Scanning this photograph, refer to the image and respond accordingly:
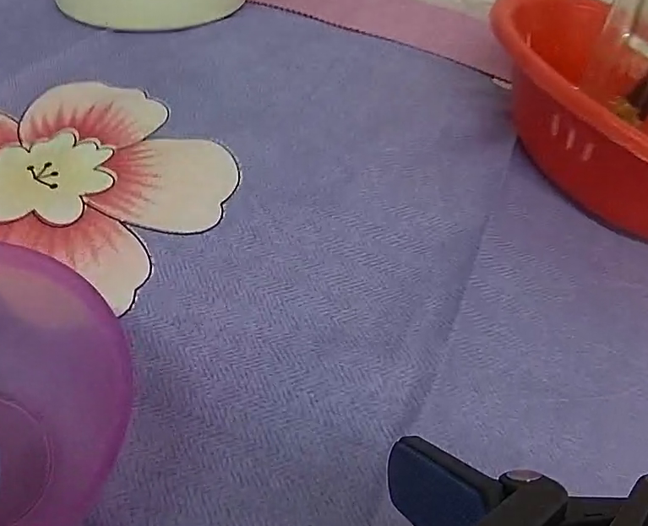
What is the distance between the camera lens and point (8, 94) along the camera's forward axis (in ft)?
0.911

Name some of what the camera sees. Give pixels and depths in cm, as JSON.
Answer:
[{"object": "red colander", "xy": [638, 139], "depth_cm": 22.5}]

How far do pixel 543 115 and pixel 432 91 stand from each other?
0.080 metres

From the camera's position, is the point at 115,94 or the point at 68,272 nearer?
the point at 68,272

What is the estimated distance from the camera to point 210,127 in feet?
0.920

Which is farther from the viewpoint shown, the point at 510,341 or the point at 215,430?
the point at 510,341

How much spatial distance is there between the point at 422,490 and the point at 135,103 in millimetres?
233

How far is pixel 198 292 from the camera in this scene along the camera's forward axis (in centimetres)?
21.3

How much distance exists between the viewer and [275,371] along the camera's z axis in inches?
7.77

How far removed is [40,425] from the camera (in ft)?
0.536

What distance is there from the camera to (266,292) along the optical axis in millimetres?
218

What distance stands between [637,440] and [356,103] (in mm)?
205

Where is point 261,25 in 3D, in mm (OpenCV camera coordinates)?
(-34, -144, 364)

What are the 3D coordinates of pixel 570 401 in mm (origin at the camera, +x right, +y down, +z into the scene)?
(90, 48, 210)

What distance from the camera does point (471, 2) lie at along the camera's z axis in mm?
401

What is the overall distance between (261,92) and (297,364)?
0.161m

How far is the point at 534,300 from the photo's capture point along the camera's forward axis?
0.240 meters
